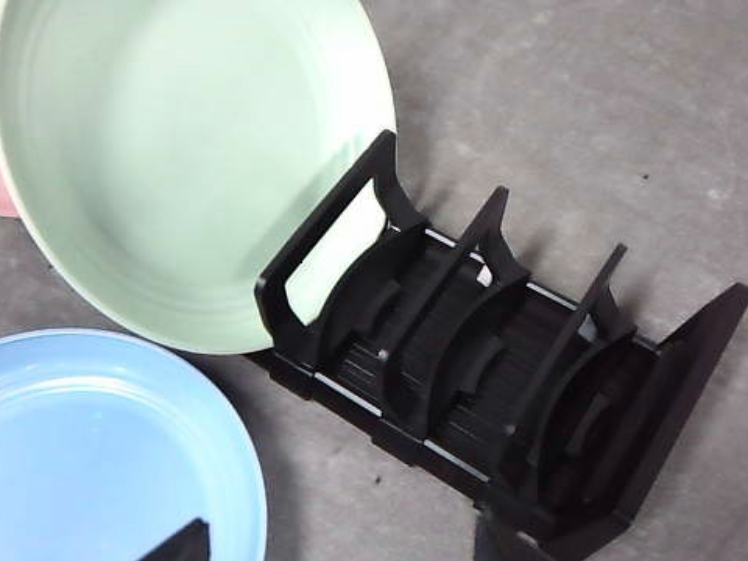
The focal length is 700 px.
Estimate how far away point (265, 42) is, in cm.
34.2
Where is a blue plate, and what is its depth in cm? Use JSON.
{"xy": [42, 458], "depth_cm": 33.3}
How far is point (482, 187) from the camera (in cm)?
40.8
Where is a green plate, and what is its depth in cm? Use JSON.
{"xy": [172, 133], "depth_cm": 32.1}
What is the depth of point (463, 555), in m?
0.319
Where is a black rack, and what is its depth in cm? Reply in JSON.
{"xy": [490, 385], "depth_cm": 34.6}
